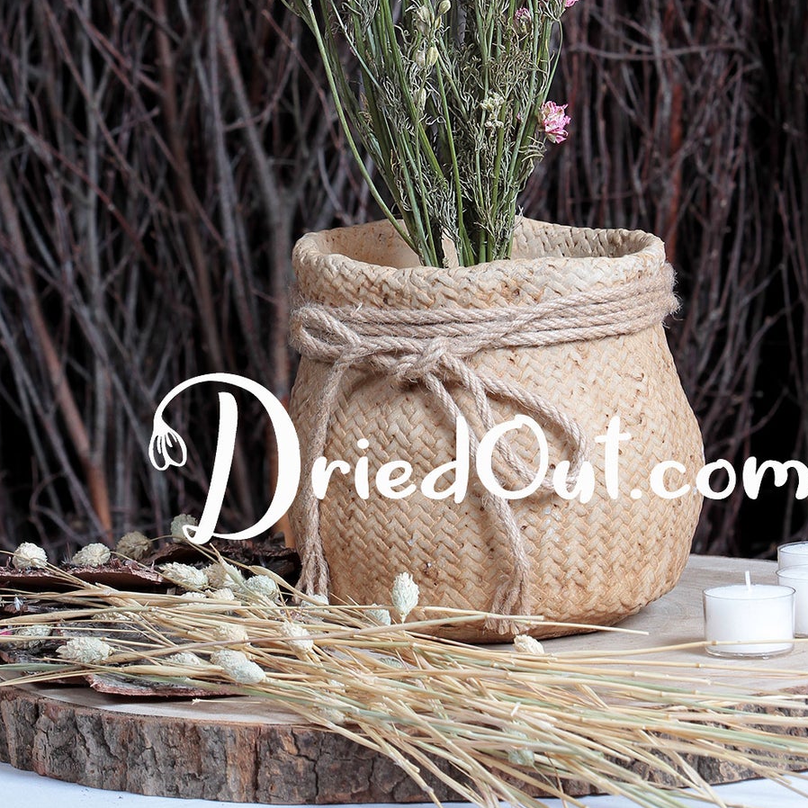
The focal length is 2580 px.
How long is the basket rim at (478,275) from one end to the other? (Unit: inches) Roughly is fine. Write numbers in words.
seven inches
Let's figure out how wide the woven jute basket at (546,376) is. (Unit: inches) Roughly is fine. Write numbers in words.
eight inches
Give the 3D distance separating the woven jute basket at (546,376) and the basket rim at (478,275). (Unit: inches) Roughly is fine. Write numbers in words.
two inches
